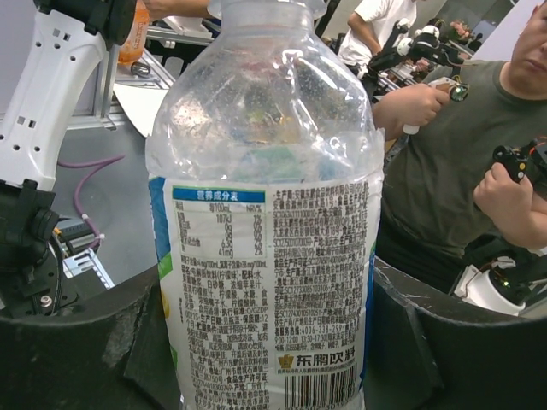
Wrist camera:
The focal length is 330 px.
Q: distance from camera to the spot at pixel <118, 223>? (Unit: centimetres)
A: 55.3
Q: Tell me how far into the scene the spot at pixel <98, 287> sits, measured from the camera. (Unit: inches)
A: 18.3
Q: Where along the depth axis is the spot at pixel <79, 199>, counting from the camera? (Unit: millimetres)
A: 552
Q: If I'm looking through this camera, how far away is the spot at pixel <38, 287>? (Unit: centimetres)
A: 41.7
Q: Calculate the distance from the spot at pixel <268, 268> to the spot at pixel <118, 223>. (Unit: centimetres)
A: 54.0
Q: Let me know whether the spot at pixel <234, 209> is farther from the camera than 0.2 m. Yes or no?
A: No
